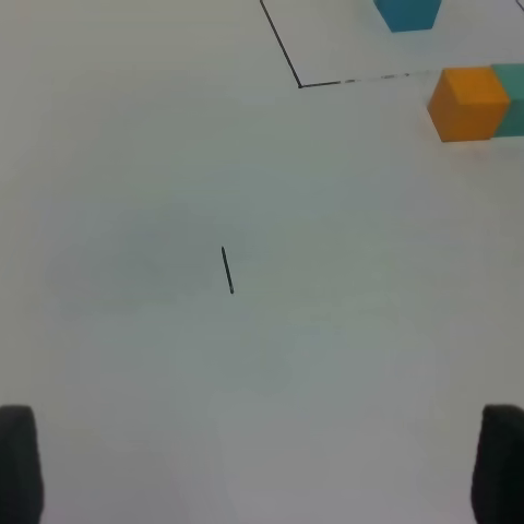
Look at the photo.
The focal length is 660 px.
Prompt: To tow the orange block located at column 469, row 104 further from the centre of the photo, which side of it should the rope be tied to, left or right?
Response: right

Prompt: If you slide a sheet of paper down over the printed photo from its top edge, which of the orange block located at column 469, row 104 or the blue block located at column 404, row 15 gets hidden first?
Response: the blue block

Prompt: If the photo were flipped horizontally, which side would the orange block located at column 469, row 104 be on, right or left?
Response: left

